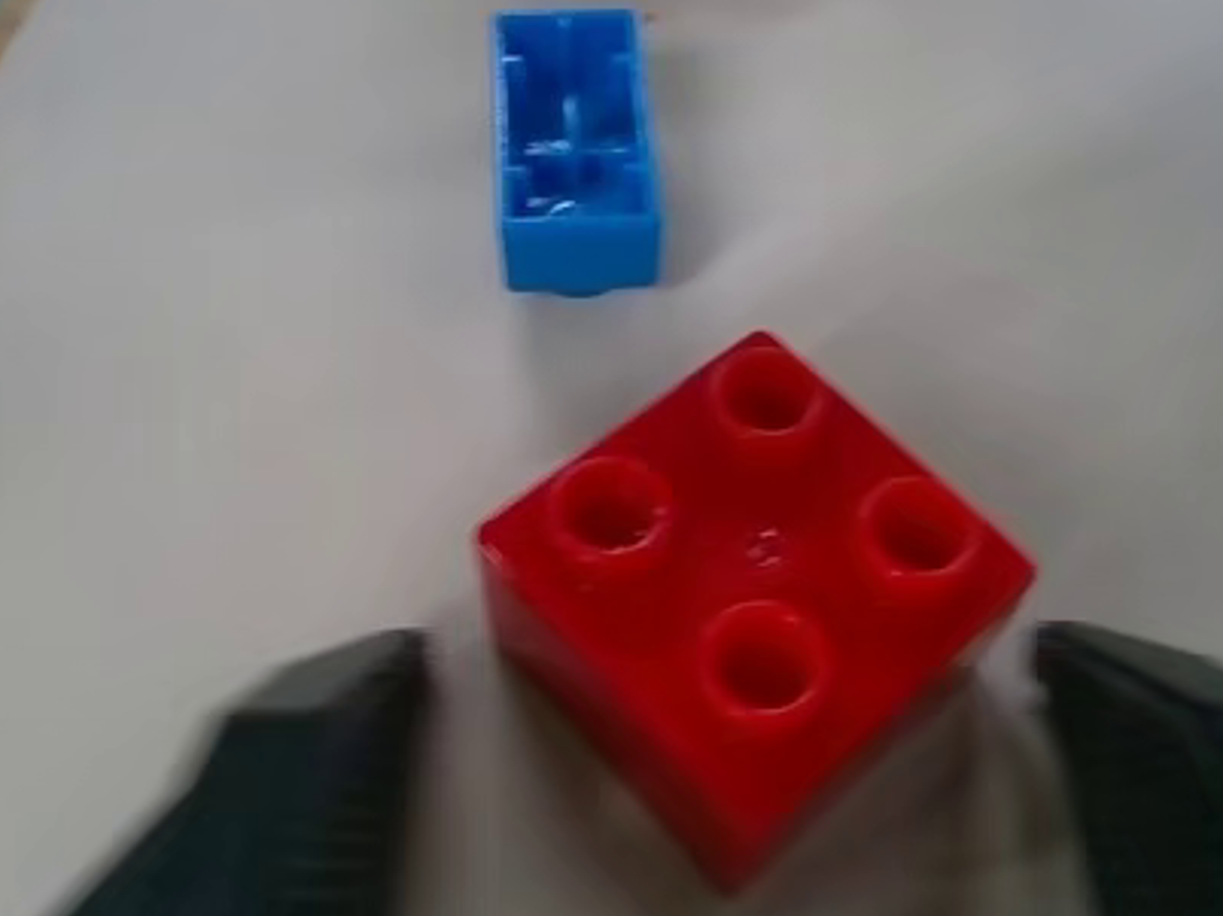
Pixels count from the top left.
[request] How wide is the small blue block @ column 579, row 202 where the fingers would close on it? Measure in centimeters. Reply in plain English.
[reply] Somewhere near 1.5 centimetres.
[request] The small blue block @ column 579, row 202 — depth? Measure in centimeters. Reply in plain English.
[reply] That's 12.1 centimetres.
[request] What length does the small blue block @ column 579, row 202 have? Measure in centimeters. Reply in plain English.
[reply] around 3.0 centimetres
